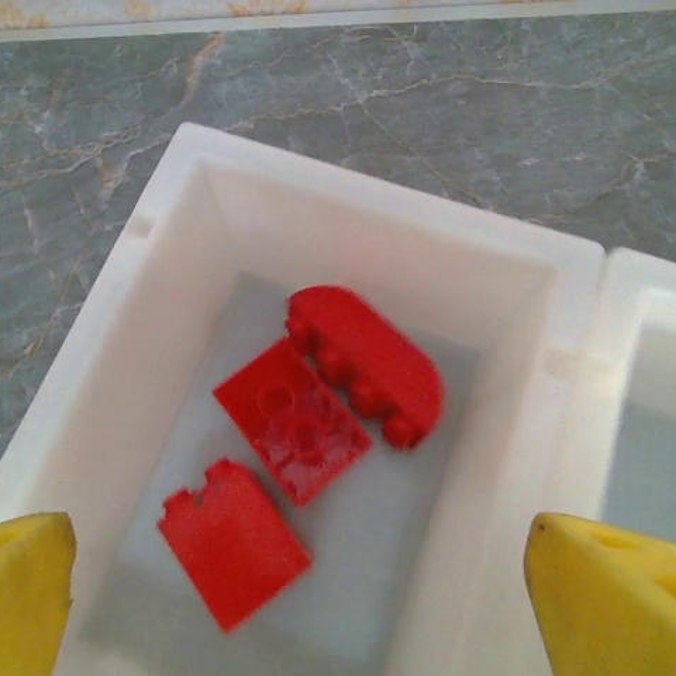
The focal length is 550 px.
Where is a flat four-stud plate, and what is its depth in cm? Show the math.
Pixel: (292, 420)
Edges: (248, 363), (336, 475)
Span in pixels = sqrt((336 - 248)**2 + (475 - 363)**2) = 142 px
Physical span ~ 4.6 cm
Depth = focal length * physical span / span in pixels = 550 * 4.6 / 142 = 17.8 cm
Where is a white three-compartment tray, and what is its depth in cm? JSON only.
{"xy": [379, 211], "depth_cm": 14.6}
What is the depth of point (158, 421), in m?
0.19
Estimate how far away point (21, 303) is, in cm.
23.0
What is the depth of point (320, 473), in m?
0.17
